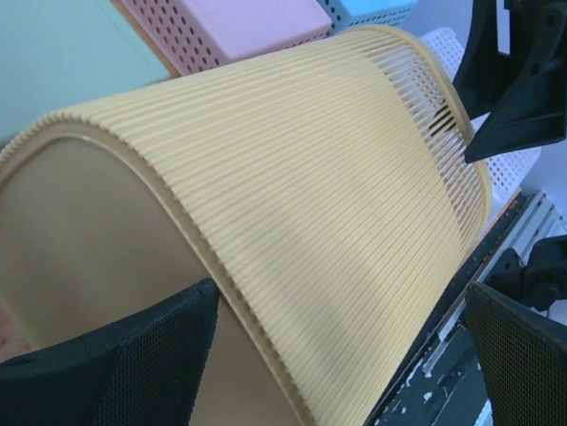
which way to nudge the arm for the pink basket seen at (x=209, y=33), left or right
Should be left.
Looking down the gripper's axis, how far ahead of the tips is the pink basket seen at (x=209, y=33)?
14.8 in from the fingertips.
